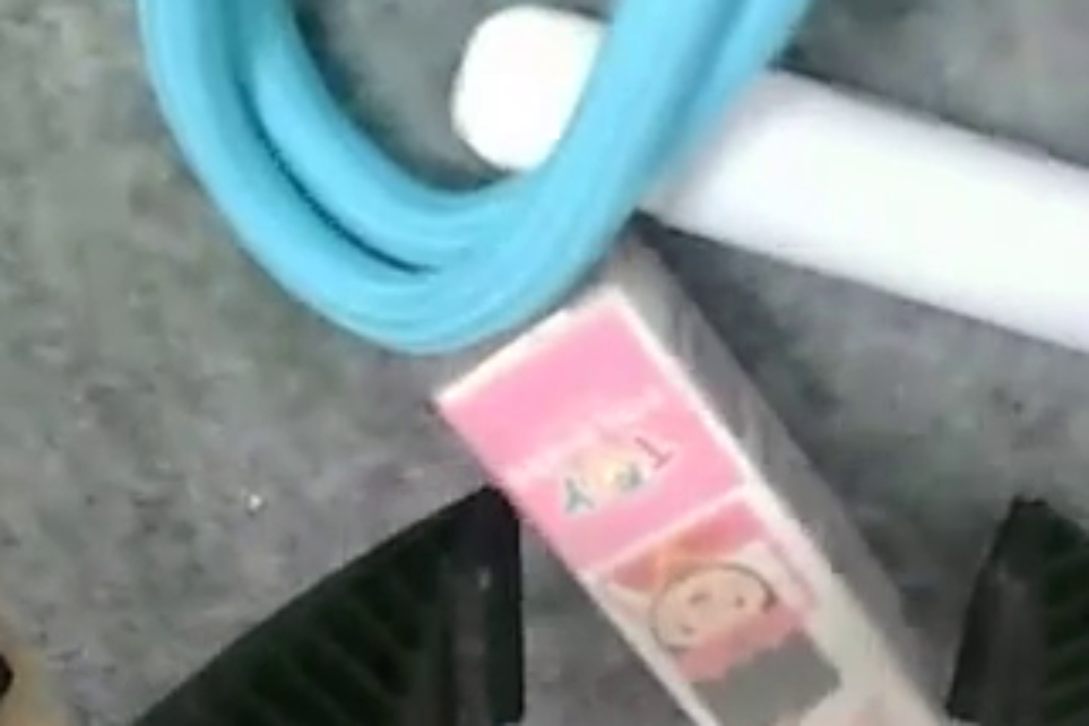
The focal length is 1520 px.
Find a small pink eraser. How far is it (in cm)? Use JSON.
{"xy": [619, 422], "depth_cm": 10.5}
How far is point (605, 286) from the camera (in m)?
0.10
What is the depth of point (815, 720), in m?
0.12
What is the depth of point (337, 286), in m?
0.11
